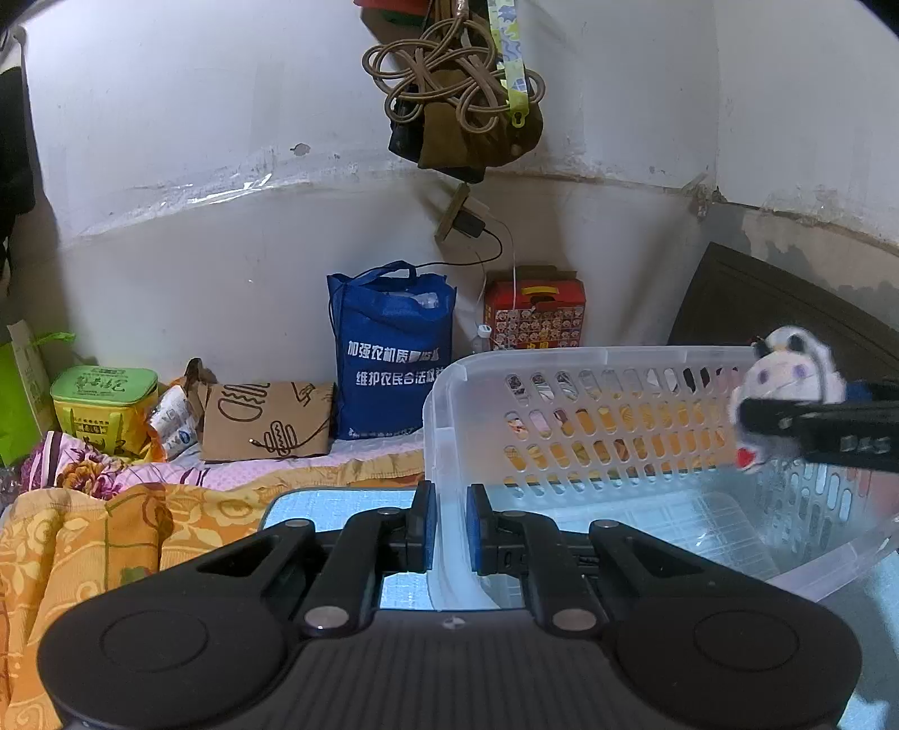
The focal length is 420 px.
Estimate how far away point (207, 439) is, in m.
0.826
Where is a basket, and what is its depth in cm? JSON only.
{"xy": [562, 360], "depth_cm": 24.8}
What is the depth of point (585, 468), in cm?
27.9
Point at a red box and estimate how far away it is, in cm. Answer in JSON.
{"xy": [537, 315], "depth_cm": 100.8}
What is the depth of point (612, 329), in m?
1.160
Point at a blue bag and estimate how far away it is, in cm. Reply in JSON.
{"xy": [391, 354], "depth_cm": 83.4}
